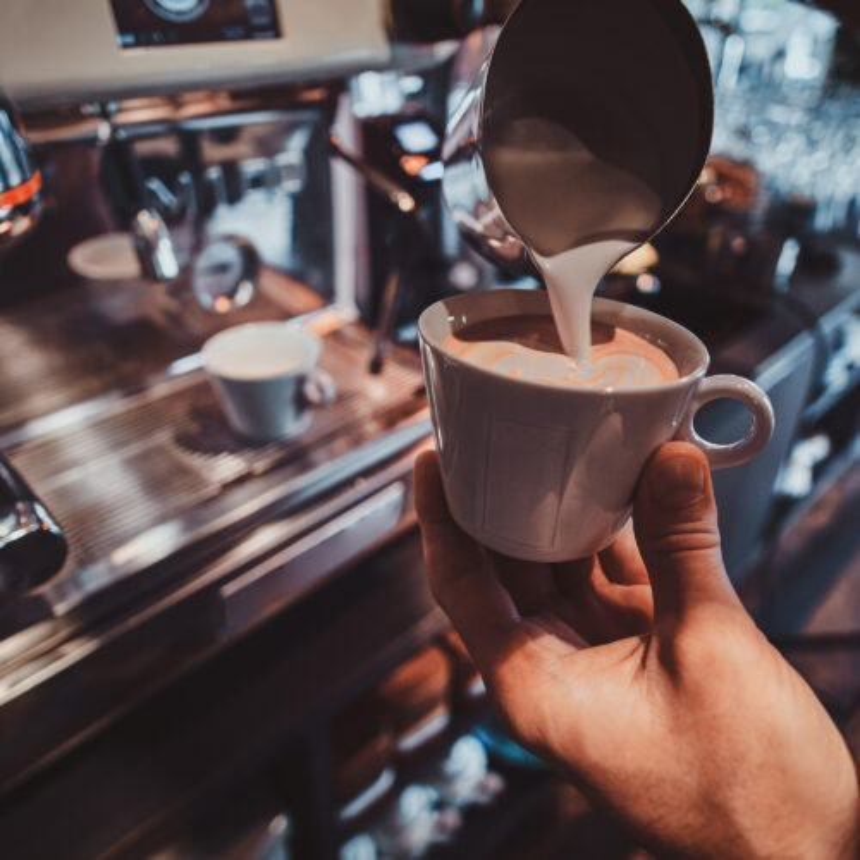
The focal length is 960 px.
Can I get the width of the small white espresso cup seen at x=563, y=432? Use inches. Answer: 3.8 in
Camera-to-small white espresso cup seen at x=563, y=432 range? Use inches. Answer: 13.1 in
